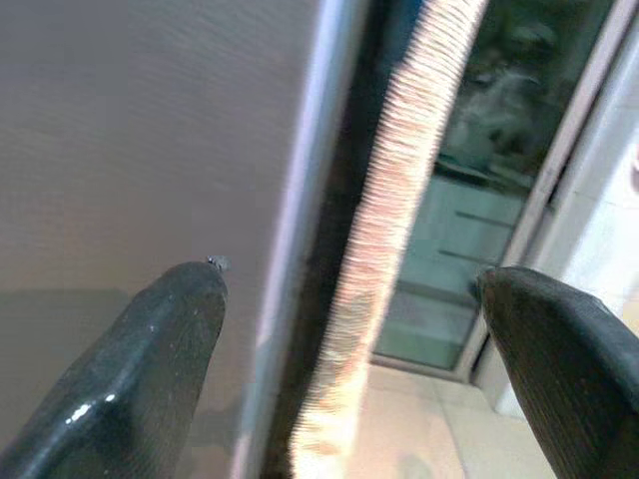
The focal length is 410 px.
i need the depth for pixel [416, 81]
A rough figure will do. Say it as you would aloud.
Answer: Eleven centimetres.
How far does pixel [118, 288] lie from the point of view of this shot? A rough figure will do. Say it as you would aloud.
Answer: Twelve centimetres.
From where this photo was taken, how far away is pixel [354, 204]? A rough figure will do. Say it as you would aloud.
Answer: Twelve centimetres.
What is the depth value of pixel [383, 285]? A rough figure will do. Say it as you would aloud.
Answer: Thirteen centimetres.
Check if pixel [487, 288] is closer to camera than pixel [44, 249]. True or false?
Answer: True.
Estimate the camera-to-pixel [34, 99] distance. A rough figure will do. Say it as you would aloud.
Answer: Ten centimetres.
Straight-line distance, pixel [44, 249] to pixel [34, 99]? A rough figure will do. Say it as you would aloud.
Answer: Four centimetres.
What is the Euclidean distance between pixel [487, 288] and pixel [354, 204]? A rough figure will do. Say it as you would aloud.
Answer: Four centimetres.
